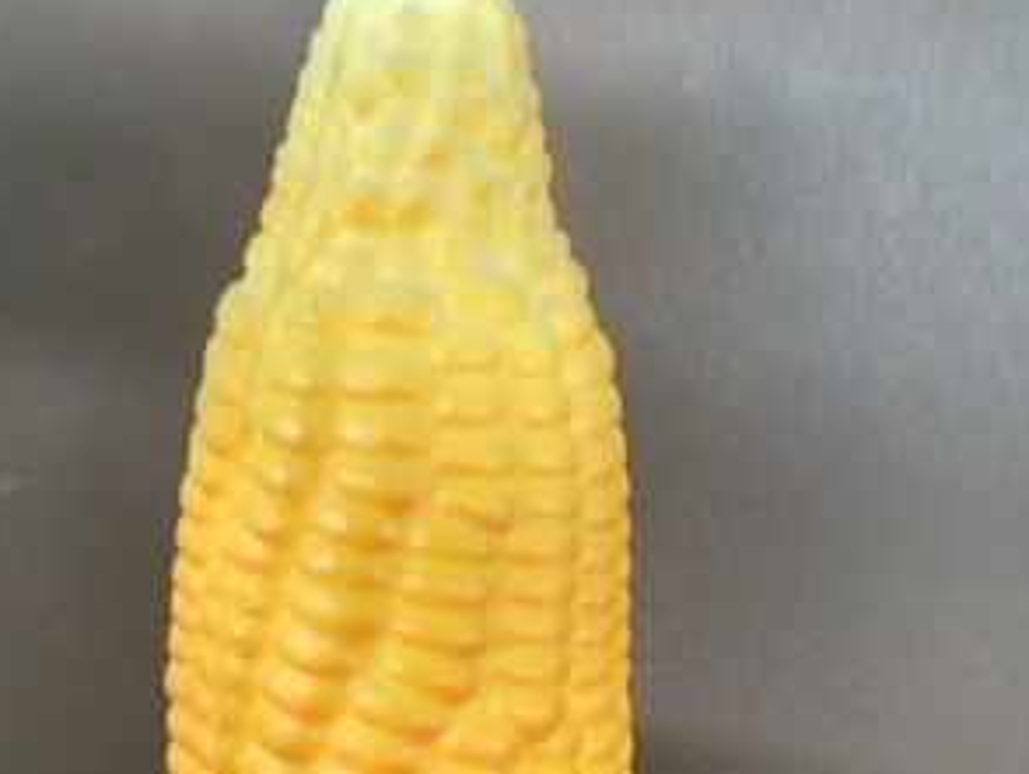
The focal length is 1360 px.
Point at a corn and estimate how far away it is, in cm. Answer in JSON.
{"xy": [397, 639], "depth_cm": 10.5}
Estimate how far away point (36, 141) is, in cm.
16.1
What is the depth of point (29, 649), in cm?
17.4
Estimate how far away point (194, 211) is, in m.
0.162
